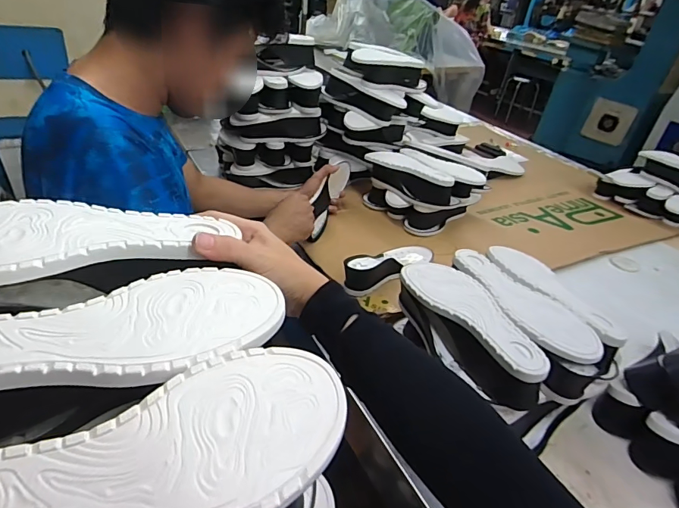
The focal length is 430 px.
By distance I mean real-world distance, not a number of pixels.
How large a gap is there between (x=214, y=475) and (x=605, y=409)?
605mm

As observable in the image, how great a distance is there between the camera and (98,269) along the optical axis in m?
0.290

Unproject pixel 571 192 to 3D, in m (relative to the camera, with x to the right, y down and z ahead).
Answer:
(0.719, -0.190, 1.346)

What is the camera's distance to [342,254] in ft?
2.937

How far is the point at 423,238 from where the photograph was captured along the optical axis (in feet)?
3.270

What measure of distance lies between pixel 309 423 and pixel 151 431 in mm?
81

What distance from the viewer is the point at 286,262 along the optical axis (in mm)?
359

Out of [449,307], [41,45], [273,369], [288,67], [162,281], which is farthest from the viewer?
[41,45]

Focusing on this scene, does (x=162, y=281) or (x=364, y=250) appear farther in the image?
(x=364, y=250)

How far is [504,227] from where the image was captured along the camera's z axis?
1.115 metres

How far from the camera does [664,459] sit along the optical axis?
0.556 meters

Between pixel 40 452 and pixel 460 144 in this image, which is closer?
pixel 40 452

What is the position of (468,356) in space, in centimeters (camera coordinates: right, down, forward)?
(16.2, 13.0, 54.2)

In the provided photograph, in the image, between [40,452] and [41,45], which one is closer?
[40,452]

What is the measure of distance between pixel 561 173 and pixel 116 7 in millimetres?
1310

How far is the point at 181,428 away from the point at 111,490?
0.124ft

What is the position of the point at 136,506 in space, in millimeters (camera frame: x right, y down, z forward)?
(-90, 112, 187)

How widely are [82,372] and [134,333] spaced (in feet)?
0.114

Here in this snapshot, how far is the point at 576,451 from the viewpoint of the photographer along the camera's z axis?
57.1 centimetres

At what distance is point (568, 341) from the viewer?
1.740 feet

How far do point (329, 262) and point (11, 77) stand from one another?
1.122 metres

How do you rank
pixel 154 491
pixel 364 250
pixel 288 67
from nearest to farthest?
pixel 154 491
pixel 364 250
pixel 288 67

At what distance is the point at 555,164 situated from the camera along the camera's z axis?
4.727 feet
